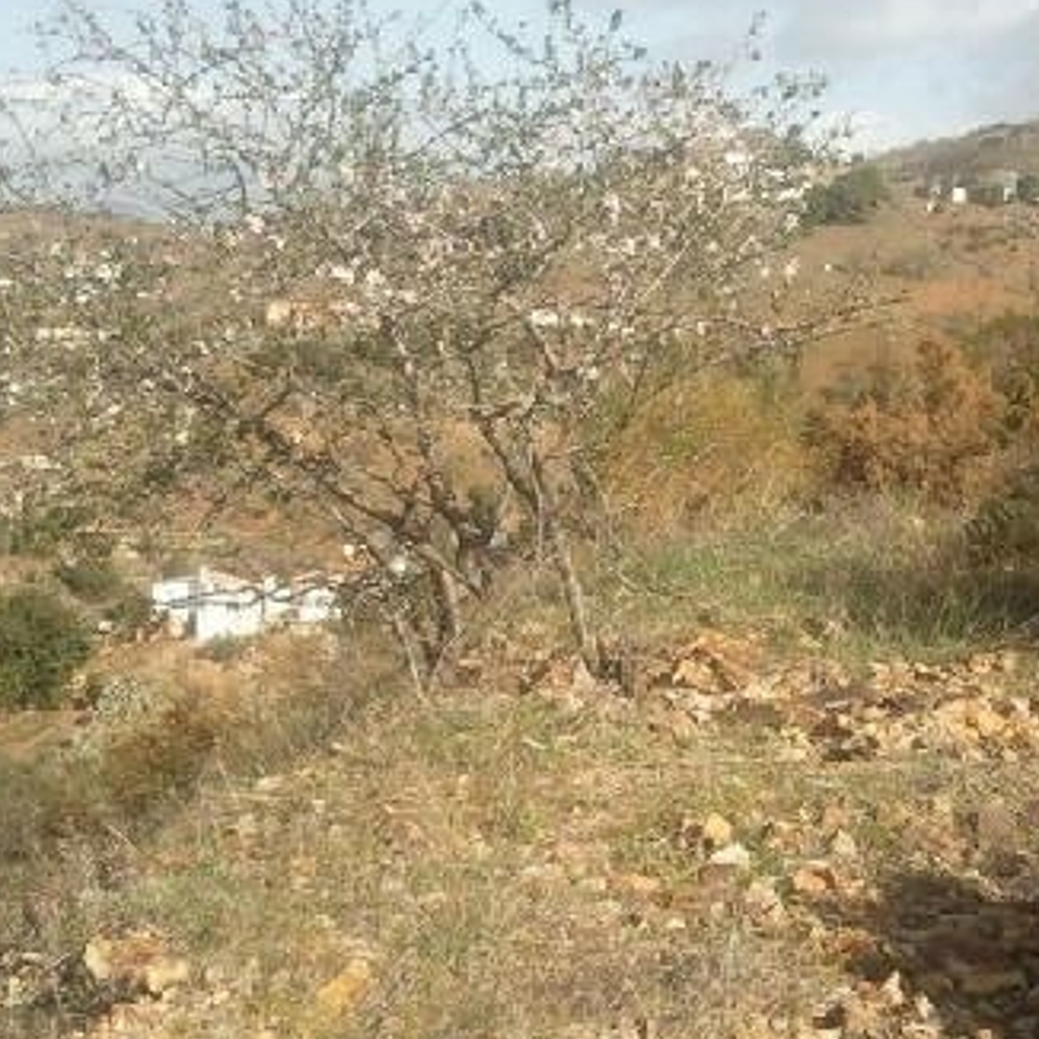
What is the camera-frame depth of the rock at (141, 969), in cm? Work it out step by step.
Edge pixels: (82, 964), (188, 964)
True size across the view ≈ 27.1 cm
Size in pixels = 188 - 82 = 106 px
Focal length ≈ 1770 px
Depth = focal length · true size / size in pixels = 1770 · 27.1 / 106 = 452.5 cm
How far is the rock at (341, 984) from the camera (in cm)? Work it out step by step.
Edge pixels: (320, 1014), (371, 964)
True size across the view ≈ 17.7 cm
Size in pixels = √((371 - 320)² + (1014 - 964)²) = 71 px
Depth = focal length · true size / size in pixels = 1770 · 17.7 / 71 = 441.3 cm
